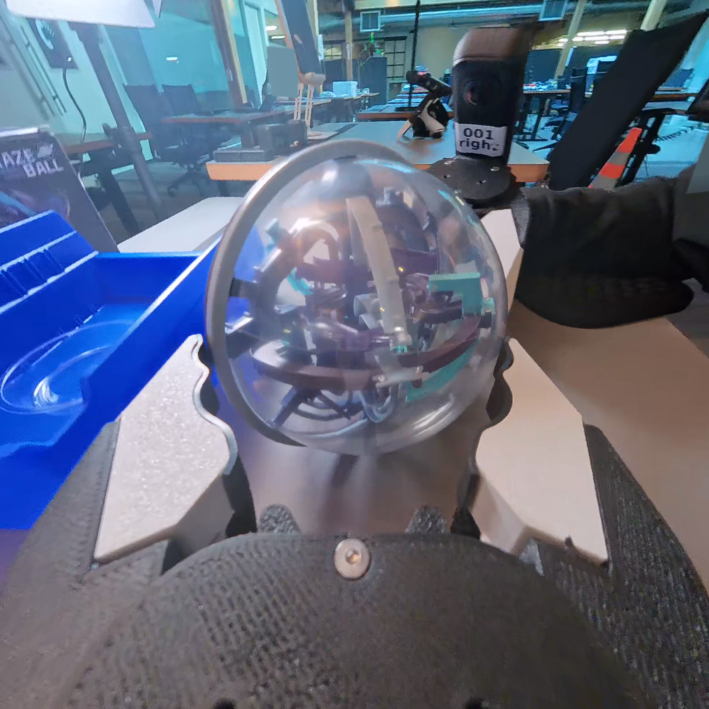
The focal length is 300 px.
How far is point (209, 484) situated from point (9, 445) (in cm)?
9.0

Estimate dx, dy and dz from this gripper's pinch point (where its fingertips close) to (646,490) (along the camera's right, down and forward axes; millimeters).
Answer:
(177, 97, 28)

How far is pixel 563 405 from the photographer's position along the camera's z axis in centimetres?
8.7

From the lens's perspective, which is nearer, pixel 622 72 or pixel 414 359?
pixel 414 359

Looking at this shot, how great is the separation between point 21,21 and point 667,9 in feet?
29.04

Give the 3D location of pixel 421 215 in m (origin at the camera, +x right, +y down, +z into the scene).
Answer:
(0.027, -0.056, 0.121)

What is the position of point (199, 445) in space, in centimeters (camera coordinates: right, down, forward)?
(-3.8, 2.3, 7.4)

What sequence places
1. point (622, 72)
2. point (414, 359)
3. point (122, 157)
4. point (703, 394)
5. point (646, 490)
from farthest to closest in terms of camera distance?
point (122, 157)
point (622, 72)
point (703, 394)
point (646, 490)
point (414, 359)

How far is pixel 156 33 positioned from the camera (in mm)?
4049

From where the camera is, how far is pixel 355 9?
4.95 meters

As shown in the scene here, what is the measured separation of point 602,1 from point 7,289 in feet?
26.70

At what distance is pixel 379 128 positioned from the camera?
1.22m

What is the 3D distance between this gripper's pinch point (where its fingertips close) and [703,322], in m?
2.04

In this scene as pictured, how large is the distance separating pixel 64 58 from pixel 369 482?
6258mm

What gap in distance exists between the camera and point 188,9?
13.117 ft

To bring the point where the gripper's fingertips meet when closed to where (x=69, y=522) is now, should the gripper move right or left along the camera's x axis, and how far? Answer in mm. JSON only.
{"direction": "left", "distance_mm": 56}

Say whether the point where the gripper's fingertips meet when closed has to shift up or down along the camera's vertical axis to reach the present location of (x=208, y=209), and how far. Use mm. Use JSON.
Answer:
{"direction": "up", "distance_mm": 297}

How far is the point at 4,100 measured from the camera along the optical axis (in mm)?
3193

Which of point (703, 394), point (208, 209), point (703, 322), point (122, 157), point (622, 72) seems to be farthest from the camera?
point (122, 157)

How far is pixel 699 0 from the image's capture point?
14.615 feet

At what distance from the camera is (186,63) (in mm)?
4149

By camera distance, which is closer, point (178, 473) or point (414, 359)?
point (178, 473)

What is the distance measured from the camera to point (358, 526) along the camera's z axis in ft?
0.56

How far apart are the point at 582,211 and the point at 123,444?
0.42m

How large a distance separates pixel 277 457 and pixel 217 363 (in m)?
0.11

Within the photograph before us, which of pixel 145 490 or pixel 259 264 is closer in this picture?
pixel 145 490

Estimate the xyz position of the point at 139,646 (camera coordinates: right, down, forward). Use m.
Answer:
(-0.030, 0.040, 0.041)
